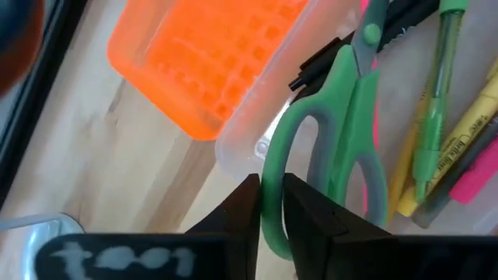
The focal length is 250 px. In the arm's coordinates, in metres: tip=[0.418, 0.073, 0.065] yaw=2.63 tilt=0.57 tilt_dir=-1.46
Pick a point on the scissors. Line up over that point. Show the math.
Scissors: at (341, 105)
Going straight down, the gripper lands at: (274, 186)
Gap right in the image ≈ 0.029 m
Gap up in the image ≈ 0.036 m
Image right, in the arm's axes = (cos(yaw), sin(yaw)) = (cos(2.63), sin(2.63)) = (-0.872, 0.490)
Image up, in the arm's axes = (-sin(yaw), cos(yaw)) = (-0.490, -0.872)
Move = gap right × image right + gap up × image up = 0.029 × (-0.872, 0.490) + 0.036 × (-0.490, -0.872) = (-0.043, -0.017) m
Target = tip + move = (0.418, 0.073) + (-0.043, -0.017) = (0.375, 0.056) m
Length of the move = √((-0.043)² + (-0.017)²) = 0.046 m
Lined up already (within 0.02 m)? 0.046 ≥ 0.02, so no
